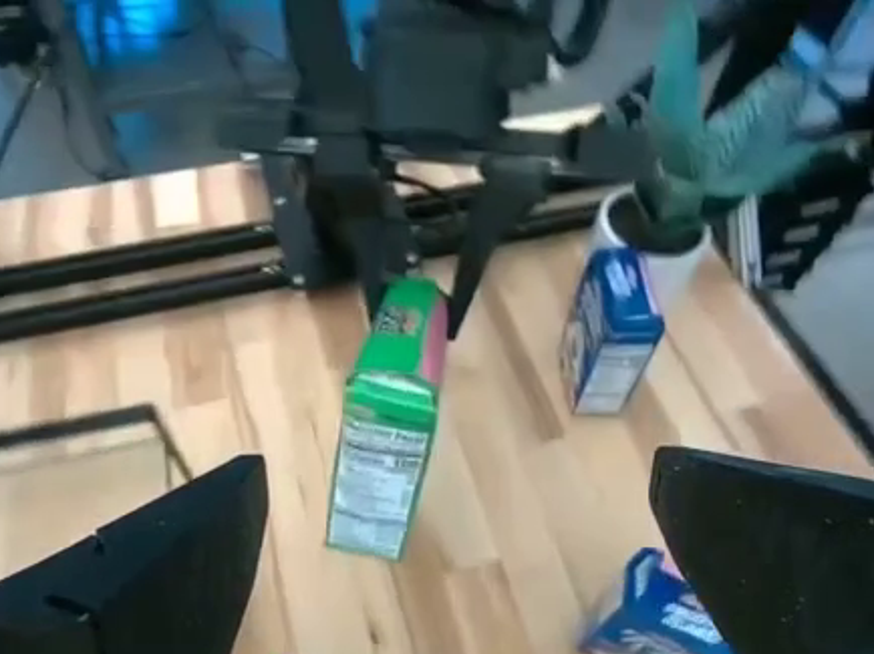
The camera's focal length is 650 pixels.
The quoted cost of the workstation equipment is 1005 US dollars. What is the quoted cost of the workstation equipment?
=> 1005 US dollars
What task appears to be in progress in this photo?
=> Robotic handling of packaged goods
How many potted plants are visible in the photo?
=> There is one potted plant visible.
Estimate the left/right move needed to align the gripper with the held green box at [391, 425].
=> Left by 13 mm
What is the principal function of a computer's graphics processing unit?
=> A graphics processing unit primarily performs the parallel calculations required to render images.
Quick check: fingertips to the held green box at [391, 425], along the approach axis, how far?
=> Approx. 144 mm
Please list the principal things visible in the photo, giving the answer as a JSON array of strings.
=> ["green box", "blue box", "blue package", "potted plant", "black robotic gripper", "black rails", "wooden tabletop", "black-edged tray or frame"]
